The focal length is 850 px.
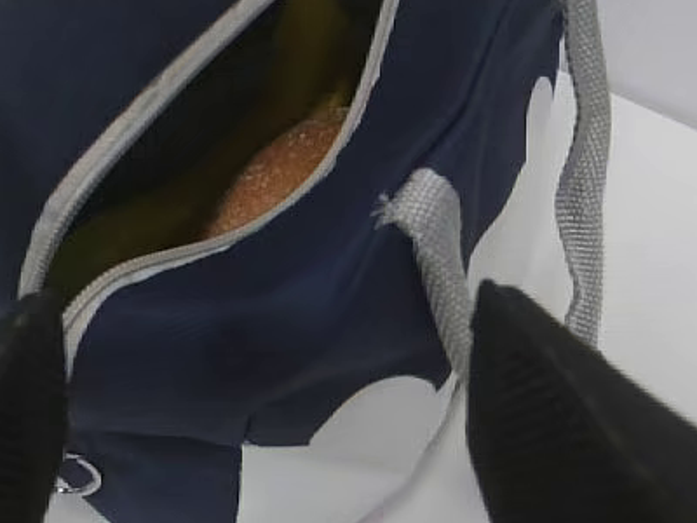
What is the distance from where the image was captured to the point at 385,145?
0.20 meters

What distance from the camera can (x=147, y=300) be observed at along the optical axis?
0.19 meters

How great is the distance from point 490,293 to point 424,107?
9.6cm

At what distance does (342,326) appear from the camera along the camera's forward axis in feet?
0.62

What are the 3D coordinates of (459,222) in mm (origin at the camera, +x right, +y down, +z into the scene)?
(27, -10, 211)

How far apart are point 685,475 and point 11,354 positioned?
0.07 m

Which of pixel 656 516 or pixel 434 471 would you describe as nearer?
pixel 656 516

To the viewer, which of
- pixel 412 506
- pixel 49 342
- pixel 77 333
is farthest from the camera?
pixel 412 506

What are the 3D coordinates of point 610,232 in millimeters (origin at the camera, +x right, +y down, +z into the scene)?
(137, -16, 465)

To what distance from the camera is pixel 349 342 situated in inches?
7.69

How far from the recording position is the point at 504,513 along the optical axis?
0.369 feet

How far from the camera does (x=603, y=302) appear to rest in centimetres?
43.6

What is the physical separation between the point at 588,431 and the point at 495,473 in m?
0.03

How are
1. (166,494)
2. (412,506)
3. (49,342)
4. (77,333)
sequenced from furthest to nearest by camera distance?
(412,506)
(166,494)
(77,333)
(49,342)

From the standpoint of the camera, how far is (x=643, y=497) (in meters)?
0.08

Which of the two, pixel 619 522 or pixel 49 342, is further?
pixel 49 342

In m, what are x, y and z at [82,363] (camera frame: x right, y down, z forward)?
(-0.057, 0.022, 0.184)

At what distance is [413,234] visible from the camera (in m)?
0.20

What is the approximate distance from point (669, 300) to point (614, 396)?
372 millimetres

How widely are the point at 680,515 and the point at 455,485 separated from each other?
0.996 feet

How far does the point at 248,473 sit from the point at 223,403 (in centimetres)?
4.2

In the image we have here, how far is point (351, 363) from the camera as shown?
8.03 inches

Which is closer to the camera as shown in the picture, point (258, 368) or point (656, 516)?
point (656, 516)
